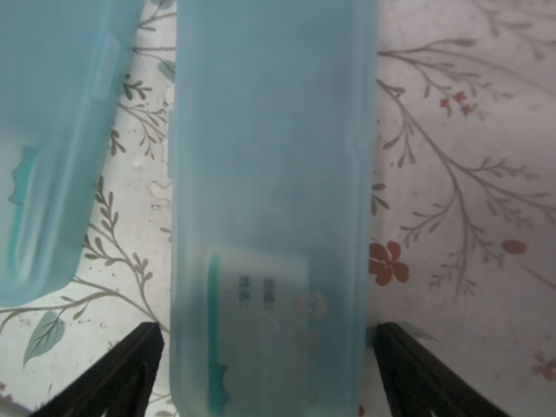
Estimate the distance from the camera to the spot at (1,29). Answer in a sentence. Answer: I'd say 9.6 centimetres.
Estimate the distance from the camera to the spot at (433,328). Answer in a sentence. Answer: I'd say 10.1 centimetres.
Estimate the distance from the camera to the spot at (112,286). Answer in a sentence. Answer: I'd say 11.3 centimetres.
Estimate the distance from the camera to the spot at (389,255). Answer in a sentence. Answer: I'd say 10.2 centimetres.
